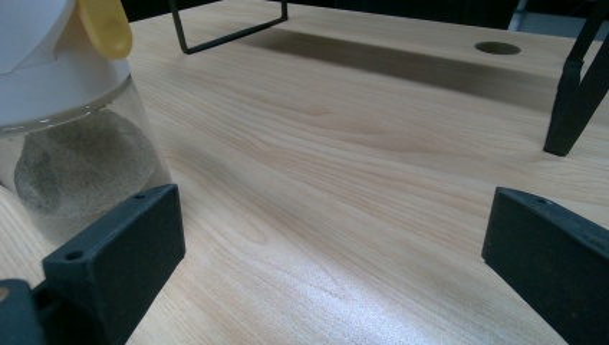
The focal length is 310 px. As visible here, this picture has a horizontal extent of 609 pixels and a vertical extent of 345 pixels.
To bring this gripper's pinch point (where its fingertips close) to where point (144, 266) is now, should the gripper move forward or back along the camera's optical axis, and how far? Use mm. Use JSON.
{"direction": "back", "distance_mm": 38}

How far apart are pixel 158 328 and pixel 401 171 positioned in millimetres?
219

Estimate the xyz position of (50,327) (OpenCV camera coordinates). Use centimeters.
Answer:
(-4.5, 2.8, 5.5)

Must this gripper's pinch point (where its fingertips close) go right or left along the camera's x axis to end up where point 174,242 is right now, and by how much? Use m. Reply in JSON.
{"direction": "left", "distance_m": 0.046}

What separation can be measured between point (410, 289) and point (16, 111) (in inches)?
9.01

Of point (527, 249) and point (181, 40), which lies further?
point (181, 40)

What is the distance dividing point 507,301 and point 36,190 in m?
0.272

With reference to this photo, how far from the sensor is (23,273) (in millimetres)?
212

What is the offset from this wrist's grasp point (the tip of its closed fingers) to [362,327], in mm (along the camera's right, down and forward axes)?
(24, 81, 64)

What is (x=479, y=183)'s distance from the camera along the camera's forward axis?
0.264m

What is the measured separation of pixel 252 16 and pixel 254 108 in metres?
0.461

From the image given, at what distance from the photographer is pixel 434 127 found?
1.106 feet

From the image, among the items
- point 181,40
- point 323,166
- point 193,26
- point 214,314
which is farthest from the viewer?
point 193,26

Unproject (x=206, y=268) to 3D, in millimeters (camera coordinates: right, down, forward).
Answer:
(-66, 65, 211)

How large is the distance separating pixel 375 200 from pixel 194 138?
0.203 m

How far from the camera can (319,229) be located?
23.3 cm

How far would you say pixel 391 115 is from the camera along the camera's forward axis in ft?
1.177

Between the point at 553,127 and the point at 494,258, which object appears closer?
the point at 494,258

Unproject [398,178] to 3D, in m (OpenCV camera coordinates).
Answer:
(0.083, 0.006, 0.273)

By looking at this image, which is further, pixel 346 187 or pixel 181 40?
pixel 181 40

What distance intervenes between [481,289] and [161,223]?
19.2 centimetres

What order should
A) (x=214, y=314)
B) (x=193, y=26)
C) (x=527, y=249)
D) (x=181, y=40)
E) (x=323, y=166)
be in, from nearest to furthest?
(x=527, y=249), (x=214, y=314), (x=323, y=166), (x=181, y=40), (x=193, y=26)

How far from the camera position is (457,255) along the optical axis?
210mm

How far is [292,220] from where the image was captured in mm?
241

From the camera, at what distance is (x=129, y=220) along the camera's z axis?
0.070 metres

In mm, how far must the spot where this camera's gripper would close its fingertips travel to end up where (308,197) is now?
148

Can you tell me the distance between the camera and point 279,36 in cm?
61.2
